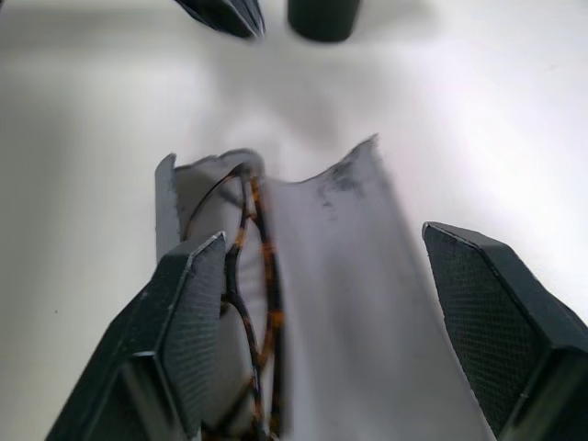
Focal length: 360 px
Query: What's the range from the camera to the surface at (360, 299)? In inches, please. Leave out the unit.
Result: 6.9
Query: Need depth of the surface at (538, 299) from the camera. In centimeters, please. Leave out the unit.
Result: 6.4
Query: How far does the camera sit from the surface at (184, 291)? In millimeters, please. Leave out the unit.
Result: 69
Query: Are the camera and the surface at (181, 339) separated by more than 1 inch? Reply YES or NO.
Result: YES
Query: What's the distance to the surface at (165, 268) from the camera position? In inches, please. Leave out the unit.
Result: 2.9
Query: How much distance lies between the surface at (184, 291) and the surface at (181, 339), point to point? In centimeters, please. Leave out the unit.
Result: 0.9
